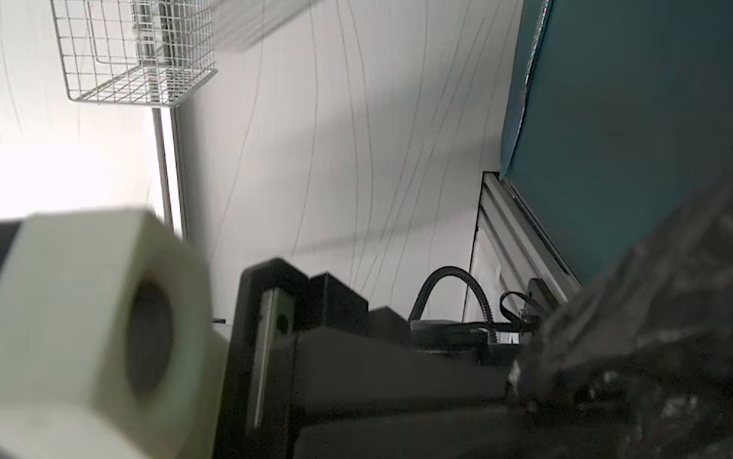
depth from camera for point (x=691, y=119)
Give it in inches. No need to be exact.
~10 in
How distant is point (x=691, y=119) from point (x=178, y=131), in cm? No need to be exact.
~50 cm
